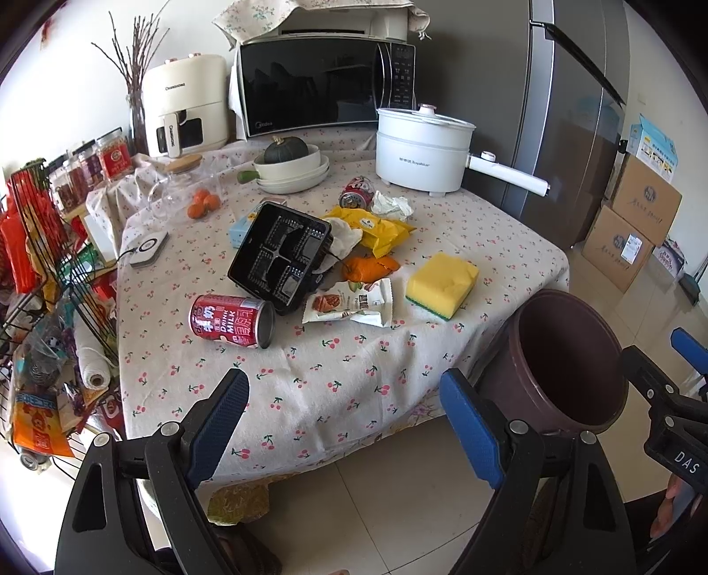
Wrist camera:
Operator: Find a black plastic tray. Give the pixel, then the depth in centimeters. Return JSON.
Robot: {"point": [280, 259], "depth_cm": 32.3}
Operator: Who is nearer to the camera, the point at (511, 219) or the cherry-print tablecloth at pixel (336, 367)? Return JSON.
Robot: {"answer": "cherry-print tablecloth at pixel (336, 367)"}
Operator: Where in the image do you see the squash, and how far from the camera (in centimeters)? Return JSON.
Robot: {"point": [286, 151], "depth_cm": 50.4}
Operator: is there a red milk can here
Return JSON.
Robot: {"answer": true}
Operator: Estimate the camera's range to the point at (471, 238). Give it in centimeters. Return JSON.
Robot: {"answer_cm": 42.3}
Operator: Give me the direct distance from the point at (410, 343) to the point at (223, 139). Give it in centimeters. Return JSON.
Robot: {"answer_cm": 68.1}
